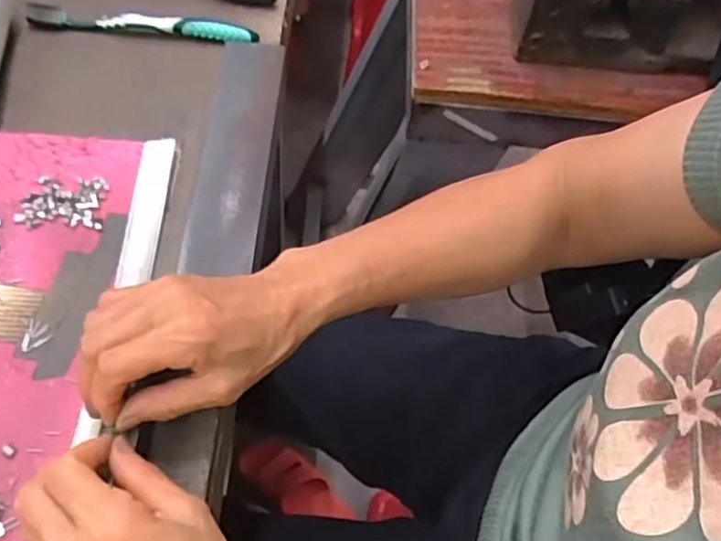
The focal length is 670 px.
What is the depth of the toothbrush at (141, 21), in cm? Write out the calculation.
Edge pixels: (25, 15), (259, 36)
Actual size across the view ≈ 19.3 cm
Size in the image = √((259 − 25)² + (36 − 15)²) = 235 px
Distance = focal length × actual size / size in the image = 670 × 19.3 / 235 = 55.0 cm
